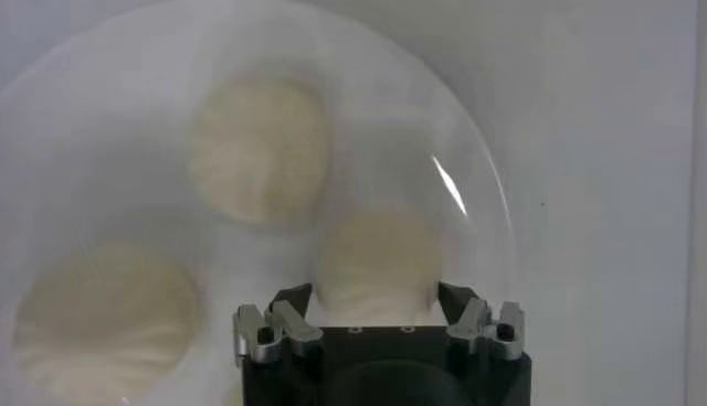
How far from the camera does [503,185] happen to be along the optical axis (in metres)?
0.259

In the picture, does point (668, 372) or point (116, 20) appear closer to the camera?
point (116, 20)

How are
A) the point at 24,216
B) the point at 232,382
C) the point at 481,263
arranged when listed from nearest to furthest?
1. the point at 24,216
2. the point at 232,382
3. the point at 481,263

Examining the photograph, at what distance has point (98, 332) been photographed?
18.1 centimetres

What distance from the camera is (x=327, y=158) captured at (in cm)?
22.5

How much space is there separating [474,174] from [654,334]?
0.721 feet

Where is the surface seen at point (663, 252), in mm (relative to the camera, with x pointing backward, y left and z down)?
(-295, -251, 35)

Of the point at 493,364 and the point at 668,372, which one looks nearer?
the point at 493,364

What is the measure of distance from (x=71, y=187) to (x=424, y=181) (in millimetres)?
200

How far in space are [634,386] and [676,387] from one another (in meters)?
0.043

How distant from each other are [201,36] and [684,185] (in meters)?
0.376

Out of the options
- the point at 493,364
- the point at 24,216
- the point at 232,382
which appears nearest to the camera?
the point at 493,364

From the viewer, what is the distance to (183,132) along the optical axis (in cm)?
20.4

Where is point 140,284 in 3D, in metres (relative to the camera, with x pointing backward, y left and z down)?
(-0.197, 0.117, 0.040)

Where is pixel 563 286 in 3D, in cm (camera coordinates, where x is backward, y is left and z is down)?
(-27.3, -15.7, 5.8)

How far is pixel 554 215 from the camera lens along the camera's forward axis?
27.0 cm

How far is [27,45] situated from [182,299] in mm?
159

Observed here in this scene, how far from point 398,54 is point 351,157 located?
66 mm

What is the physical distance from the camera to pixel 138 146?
0.199 m

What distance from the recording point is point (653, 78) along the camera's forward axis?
287mm

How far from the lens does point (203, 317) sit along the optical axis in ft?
0.692

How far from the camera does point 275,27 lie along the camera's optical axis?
0.202m

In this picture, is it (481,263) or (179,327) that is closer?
(179,327)
